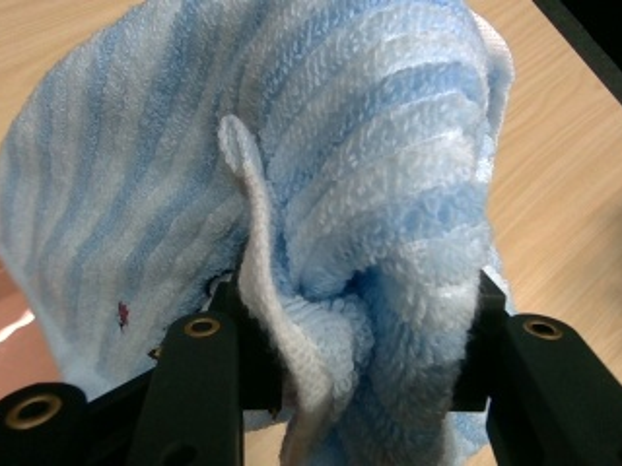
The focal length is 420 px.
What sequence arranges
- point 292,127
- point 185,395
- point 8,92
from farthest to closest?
point 8,92 → point 292,127 → point 185,395

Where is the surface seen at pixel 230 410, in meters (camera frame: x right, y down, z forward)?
(-0.010, 0.023, 0.054)

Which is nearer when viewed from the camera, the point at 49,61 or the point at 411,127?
the point at 411,127

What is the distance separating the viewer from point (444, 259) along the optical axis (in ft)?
0.218

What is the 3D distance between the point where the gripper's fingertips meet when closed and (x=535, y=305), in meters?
0.299

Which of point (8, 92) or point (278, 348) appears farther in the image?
point (8, 92)

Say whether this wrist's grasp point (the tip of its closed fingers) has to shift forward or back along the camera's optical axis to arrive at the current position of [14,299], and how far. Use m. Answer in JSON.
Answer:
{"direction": "forward", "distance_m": 0.150}

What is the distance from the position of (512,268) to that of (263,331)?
32.9 cm

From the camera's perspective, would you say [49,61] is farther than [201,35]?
Yes

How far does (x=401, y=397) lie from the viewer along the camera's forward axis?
7.1 centimetres

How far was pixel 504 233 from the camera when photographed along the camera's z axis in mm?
362

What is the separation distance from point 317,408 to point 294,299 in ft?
0.064

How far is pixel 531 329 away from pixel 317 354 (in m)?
0.037

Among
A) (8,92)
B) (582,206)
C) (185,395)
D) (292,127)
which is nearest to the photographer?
(185,395)

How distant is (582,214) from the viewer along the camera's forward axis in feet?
1.275

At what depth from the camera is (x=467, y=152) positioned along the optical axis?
0.069m

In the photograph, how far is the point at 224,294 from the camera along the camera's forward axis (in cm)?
8.8

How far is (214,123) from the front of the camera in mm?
97

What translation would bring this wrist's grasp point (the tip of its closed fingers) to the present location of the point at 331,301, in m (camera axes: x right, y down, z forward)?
(-0.006, 0.006, -0.034)

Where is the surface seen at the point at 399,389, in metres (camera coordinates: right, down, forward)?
(0.015, 0.026, 0.071)

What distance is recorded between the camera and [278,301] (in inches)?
3.04

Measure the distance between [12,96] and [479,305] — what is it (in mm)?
350

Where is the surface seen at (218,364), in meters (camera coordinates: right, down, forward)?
(-0.014, 0.020, 0.063)

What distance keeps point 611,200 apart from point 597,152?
0.170ft

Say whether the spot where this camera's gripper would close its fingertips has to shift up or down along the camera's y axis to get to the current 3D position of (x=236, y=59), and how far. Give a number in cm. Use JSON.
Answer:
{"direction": "up", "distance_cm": 4.4}

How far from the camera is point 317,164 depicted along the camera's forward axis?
76 mm
